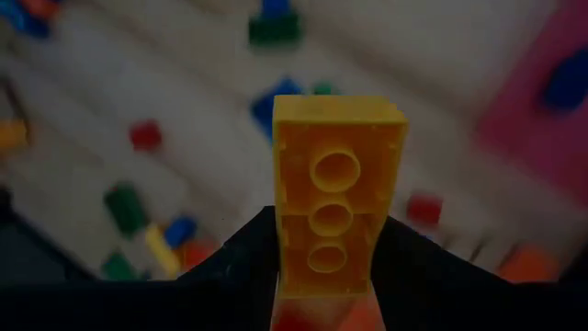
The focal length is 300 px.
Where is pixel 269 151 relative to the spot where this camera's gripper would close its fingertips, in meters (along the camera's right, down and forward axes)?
(-0.044, -0.038, 0.265)

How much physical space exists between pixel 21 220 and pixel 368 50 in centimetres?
56.5

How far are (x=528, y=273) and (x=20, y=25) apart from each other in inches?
28.13

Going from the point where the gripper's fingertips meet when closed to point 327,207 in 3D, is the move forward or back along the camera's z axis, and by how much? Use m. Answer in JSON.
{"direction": "back", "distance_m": 0.026}

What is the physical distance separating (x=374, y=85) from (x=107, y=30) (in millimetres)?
382

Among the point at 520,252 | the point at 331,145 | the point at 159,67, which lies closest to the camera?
the point at 331,145

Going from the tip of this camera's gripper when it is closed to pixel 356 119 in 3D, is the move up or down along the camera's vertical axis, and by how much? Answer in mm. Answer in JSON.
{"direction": "up", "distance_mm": 30}

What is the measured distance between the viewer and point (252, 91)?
0.39 metres

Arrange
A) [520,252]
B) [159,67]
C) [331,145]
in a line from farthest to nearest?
[159,67]
[520,252]
[331,145]

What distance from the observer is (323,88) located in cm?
37.1

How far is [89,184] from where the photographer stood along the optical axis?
434 millimetres

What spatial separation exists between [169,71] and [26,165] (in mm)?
273

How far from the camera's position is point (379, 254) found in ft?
0.29

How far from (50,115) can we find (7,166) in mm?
110

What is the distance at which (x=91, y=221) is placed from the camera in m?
0.43

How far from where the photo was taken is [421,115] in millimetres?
358

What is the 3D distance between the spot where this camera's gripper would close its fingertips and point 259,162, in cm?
28.9

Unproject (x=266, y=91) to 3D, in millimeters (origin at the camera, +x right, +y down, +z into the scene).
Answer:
(-38, -97, 387)

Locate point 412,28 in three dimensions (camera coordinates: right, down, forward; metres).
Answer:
(0.140, -0.166, 0.357)

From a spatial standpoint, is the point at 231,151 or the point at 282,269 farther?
the point at 231,151

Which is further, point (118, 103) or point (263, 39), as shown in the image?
point (118, 103)

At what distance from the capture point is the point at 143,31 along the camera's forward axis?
0.41m

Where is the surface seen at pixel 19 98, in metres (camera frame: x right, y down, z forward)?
(-0.420, -0.103, 0.450)

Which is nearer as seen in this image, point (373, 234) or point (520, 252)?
point (373, 234)

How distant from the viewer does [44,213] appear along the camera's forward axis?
0.45 metres

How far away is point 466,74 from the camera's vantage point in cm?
34.9

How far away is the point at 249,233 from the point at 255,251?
1.1 cm
